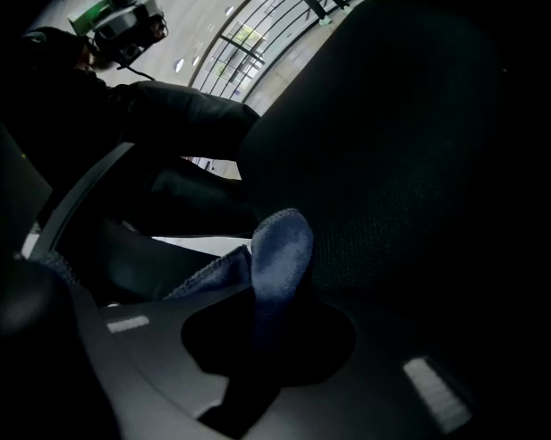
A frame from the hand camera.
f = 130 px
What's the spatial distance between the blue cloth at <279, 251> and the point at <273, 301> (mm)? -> 35 mm.
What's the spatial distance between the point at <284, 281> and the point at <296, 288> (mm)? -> 10 mm.
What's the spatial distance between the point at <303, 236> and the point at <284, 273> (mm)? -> 30 mm.
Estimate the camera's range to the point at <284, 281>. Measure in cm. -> 8.8 cm.
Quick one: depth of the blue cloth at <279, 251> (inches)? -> 3.7 in.
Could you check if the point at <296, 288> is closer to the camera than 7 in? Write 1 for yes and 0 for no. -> 1
